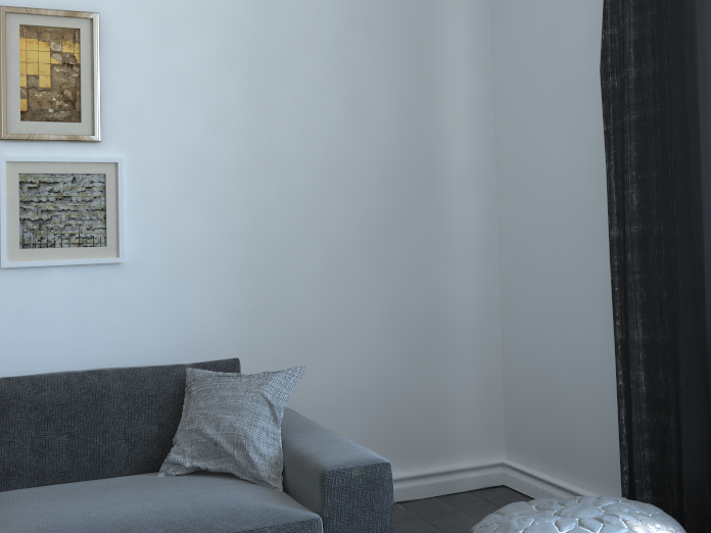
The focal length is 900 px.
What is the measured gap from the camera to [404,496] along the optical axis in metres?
3.95

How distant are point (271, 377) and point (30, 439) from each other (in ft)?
2.58

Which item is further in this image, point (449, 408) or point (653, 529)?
point (449, 408)

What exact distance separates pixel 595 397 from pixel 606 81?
1227 mm

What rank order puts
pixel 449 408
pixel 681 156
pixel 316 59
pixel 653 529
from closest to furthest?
pixel 653 529 < pixel 681 156 < pixel 316 59 < pixel 449 408

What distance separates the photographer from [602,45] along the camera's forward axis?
10.3 feet

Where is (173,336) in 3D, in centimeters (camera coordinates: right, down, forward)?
(-71, 27, 360)

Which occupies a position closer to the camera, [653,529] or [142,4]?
[653,529]

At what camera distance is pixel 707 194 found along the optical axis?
2661 mm

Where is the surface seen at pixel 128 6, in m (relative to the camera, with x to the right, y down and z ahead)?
(-0.89, -1.02, 3.51)

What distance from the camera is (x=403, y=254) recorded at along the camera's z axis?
13.0 feet

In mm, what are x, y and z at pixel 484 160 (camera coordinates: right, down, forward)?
(596, -488, 4100)

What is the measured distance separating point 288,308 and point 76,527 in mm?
1462

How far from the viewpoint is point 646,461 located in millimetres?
2993

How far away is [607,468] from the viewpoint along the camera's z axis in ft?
11.3

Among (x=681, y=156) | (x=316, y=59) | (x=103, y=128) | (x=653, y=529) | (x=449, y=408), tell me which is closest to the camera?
(x=653, y=529)

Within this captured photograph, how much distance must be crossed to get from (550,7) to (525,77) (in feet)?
1.08

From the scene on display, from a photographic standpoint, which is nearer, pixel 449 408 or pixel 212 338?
pixel 212 338

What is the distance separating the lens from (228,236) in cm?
367

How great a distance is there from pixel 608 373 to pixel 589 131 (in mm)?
934

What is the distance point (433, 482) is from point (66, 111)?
7.12ft

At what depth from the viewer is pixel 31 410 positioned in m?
3.02

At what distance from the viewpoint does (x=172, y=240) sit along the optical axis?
11.8 feet
